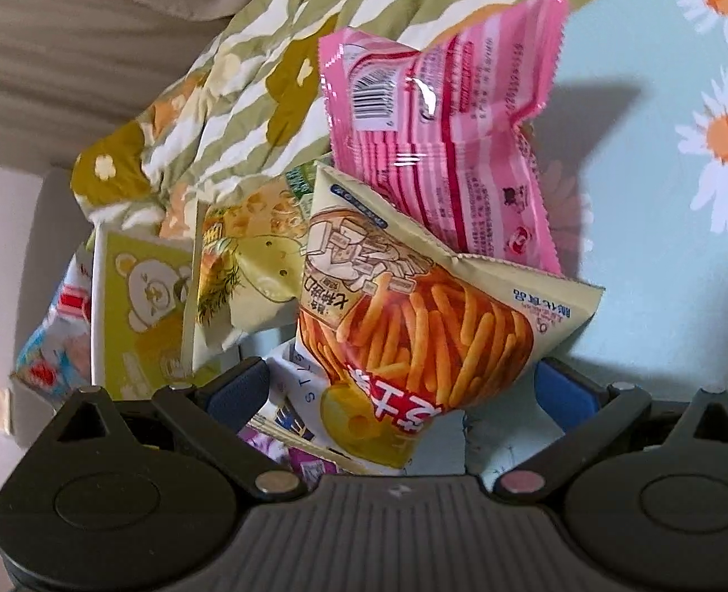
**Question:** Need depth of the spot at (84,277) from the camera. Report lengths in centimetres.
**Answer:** 27.7

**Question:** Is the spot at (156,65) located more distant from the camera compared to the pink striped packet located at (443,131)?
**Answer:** yes

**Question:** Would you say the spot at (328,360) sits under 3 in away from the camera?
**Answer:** no

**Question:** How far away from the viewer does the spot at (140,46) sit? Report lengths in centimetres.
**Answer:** 103.8

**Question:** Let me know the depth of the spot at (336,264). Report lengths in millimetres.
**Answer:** 124

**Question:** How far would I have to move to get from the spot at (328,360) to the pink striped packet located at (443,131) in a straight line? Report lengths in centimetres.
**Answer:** 7.7

